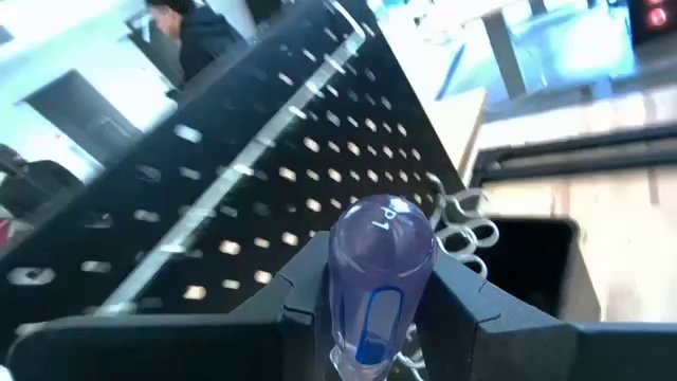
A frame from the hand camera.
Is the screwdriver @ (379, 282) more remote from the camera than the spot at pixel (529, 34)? No
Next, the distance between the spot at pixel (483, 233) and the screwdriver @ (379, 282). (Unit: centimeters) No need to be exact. Approximately 25 cm.
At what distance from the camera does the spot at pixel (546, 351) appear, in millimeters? That's 43 mm.
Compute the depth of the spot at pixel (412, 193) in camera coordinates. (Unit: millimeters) Roughly 267 mm from the viewpoint.
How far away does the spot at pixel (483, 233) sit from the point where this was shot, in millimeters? It's 288 mm away.
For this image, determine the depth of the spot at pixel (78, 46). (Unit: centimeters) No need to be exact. About 256 cm.
